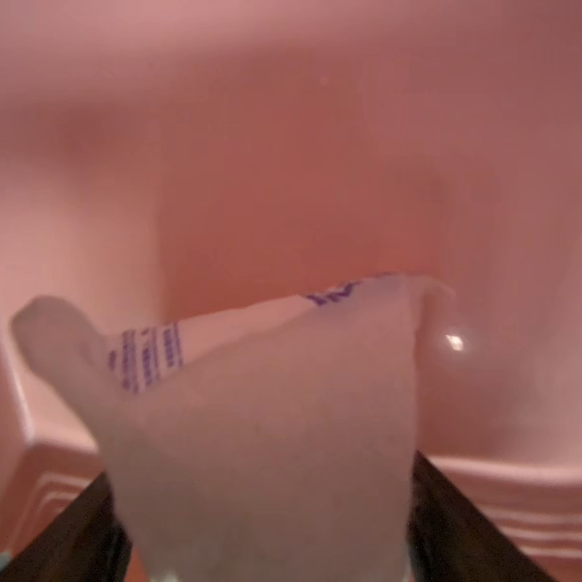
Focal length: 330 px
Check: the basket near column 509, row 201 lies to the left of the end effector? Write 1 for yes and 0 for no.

0

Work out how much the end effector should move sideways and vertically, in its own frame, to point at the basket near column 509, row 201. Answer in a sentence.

The in-plane displacement from the gripper axis to the basket near column 509, row 201 amounts to 54 mm right and 71 mm up.

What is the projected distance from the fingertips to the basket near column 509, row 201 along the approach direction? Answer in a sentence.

Measured along the approach axis, the fingertips are short of the basket near column 509, row 201 by 11 mm.

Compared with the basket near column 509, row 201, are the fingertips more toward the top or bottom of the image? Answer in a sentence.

The fingertips are nearer the bottom of the image than the basket near column 509, row 201.

